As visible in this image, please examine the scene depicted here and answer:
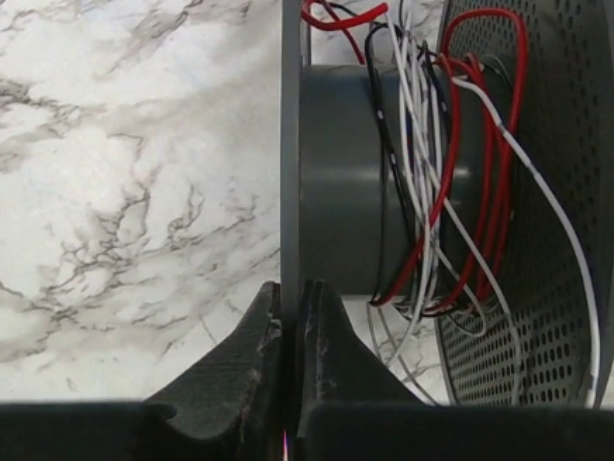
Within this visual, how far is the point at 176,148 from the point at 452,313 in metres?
0.17

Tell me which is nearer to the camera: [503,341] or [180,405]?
[180,405]

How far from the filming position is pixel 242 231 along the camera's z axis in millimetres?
319

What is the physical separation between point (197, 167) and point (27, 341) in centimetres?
13.4

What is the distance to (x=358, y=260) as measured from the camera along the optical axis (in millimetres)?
183

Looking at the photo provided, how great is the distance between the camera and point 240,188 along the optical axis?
31.6 centimetres

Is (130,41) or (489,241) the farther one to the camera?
(130,41)

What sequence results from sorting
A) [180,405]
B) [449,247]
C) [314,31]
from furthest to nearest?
1. [314,31]
2. [449,247]
3. [180,405]

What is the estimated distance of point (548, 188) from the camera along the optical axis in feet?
0.49

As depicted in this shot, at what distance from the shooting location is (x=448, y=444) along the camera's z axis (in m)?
0.03

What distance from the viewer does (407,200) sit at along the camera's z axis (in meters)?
0.17

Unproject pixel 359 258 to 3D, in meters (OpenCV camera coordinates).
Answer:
(0.016, 0.008, 0.183)

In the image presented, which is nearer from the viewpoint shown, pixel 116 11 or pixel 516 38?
pixel 516 38

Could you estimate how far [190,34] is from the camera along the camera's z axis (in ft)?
1.00

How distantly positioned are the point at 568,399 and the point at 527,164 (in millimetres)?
59

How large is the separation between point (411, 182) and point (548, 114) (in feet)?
0.13

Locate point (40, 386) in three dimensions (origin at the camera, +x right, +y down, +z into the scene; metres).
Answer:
(-0.145, 0.085, 0.339)

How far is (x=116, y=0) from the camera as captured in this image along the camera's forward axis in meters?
0.30

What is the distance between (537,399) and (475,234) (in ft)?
0.16

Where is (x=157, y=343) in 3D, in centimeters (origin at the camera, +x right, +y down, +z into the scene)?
(-8.0, 6.0, 33.1)

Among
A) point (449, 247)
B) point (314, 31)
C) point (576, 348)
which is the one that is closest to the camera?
point (576, 348)

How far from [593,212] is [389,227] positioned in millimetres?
61

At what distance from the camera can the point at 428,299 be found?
0.19m
